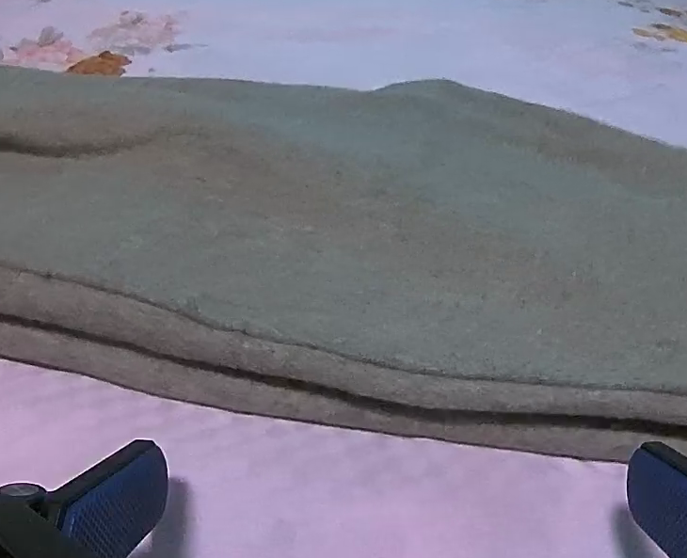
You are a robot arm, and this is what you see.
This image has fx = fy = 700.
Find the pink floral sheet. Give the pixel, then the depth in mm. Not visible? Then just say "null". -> (494,24), 601 millimetres
